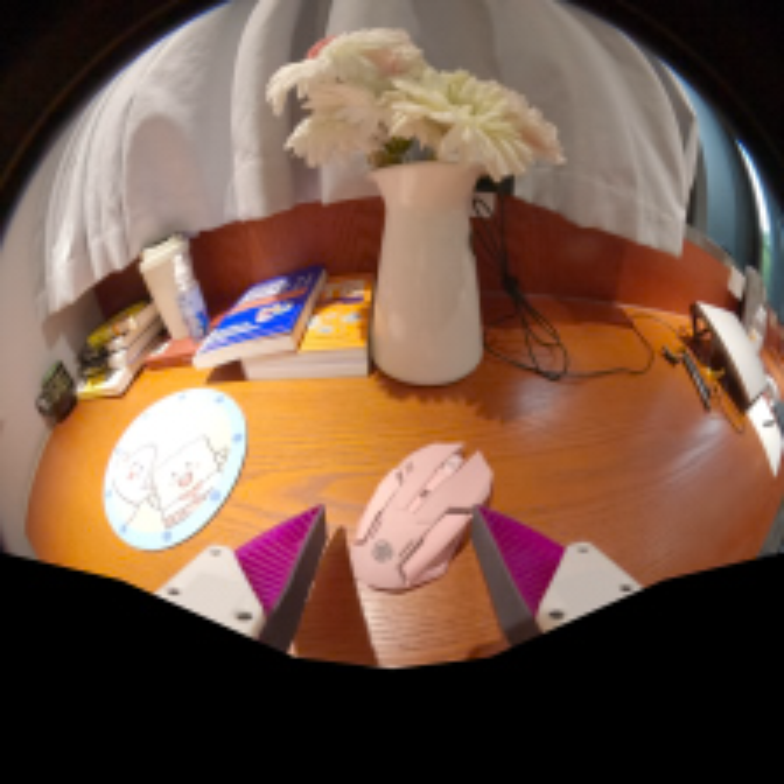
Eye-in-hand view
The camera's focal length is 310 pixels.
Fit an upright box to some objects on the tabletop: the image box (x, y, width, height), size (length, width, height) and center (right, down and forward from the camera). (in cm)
pink computer mouse: [350, 444, 144, 148], [11.6, 6.3, 4.0], [2.1, 8.3, 19.3] cm

